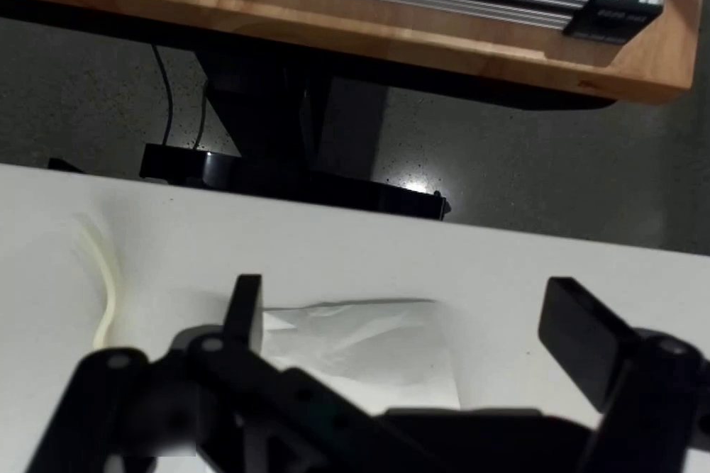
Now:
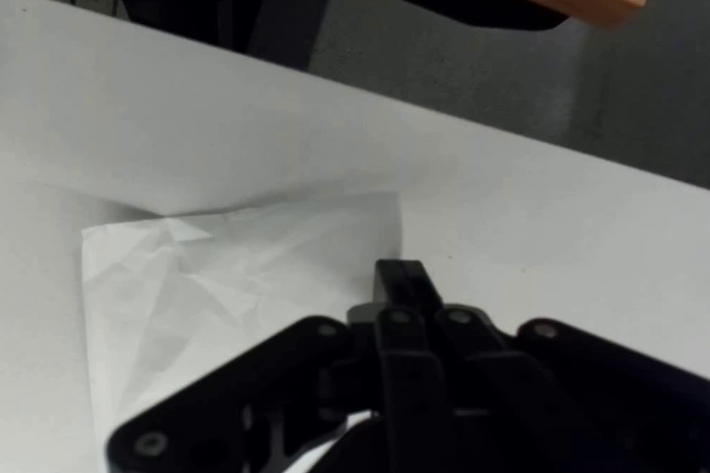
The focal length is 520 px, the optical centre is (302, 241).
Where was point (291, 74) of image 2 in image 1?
[373, 216]
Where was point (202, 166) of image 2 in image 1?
[311, 299]
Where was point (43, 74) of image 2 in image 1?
[189, 245]
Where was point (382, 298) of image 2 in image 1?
on the gripper
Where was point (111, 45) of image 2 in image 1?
[234, 215]
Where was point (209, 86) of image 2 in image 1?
[310, 235]
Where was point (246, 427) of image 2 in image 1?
on the gripper
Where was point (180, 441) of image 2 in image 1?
on the gripper
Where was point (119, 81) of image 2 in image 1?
[243, 241]
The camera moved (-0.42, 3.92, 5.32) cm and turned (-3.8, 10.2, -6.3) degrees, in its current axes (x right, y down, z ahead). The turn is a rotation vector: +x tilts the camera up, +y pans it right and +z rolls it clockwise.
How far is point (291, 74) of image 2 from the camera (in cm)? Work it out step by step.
Match in image 1: (373, 216)
Lens distortion: small
With the camera's turn undone = (373, 216) rotated by (3.8, -10.2, 6.3) degrees = (284, 184)
Disparity in y = 184 − 74 = 110 px
Pixels from centre = 184 − 241 = -57 px
Depth = (focal length × move down − pixels from centre × move ahead) / disparity = (520 × 3.92 − (-57) × 5.32) / 110 = (2038.4 − (-303.24)) / 110 = 2341.64 / 110 = 21.3 cm
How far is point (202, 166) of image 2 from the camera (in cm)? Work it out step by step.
Match in image 1: (311, 299)
Lens distortion: small
With the camera's turn undone = (311, 299) rotated by (3.8, -10.2, 6.3) degrees = (213, 260)
Disparity in y = 260 − 166 = 94 px
Pixels from centre = 260 − 241 = 19 px
Depth = (focal length × move down − pixels from centre × move ahead) / disparity = (520 × 3.92 − 19 × 5.32) / 94 = (2038.4 − 101.08) / 94 = 1937.32 / 94 = 20.6 cm
